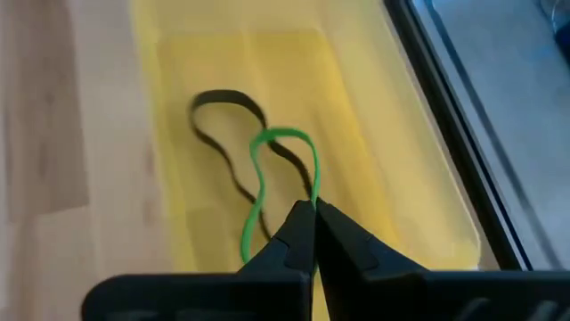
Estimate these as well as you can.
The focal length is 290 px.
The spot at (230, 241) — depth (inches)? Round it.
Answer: 8
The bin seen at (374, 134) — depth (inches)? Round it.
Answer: 11
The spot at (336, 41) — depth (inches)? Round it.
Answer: 11
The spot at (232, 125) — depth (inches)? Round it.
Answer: 9
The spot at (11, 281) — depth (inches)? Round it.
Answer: 7
